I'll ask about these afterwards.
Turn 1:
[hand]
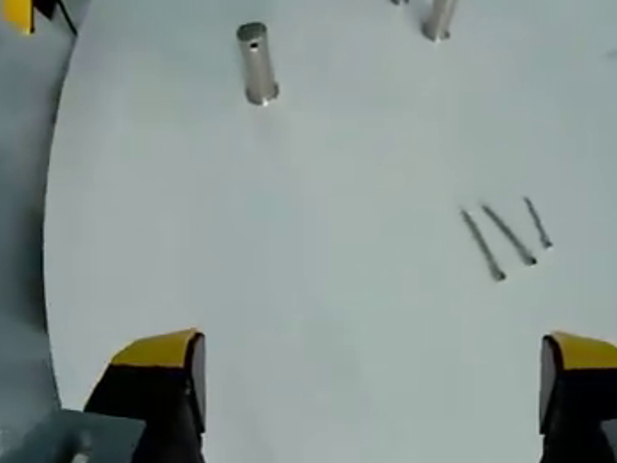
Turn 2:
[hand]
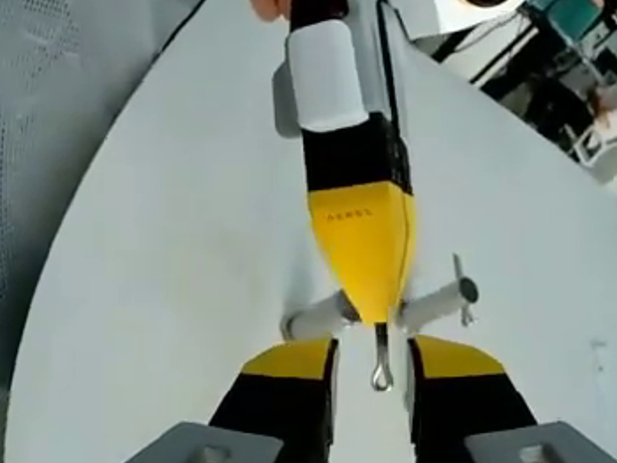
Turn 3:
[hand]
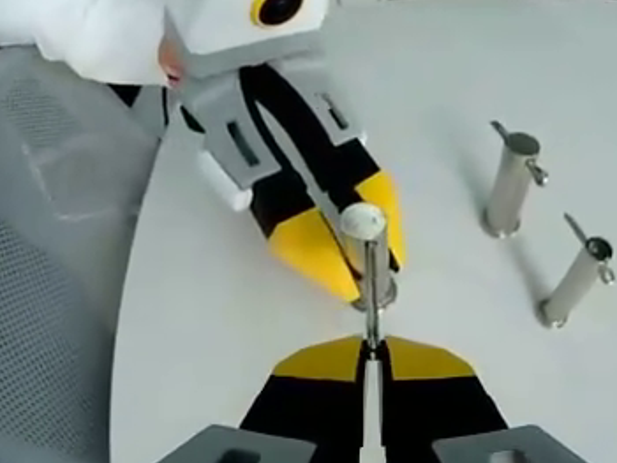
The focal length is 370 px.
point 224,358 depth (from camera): 190 millimetres
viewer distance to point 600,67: 297 millimetres
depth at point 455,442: 58 millimetres
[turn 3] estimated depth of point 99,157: 275 millimetres
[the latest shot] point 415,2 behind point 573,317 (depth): 300 millimetres
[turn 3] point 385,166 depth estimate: 256 millimetres
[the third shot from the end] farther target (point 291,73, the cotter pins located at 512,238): point 291,73
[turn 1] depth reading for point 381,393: 201 millimetres
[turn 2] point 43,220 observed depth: 204 millimetres
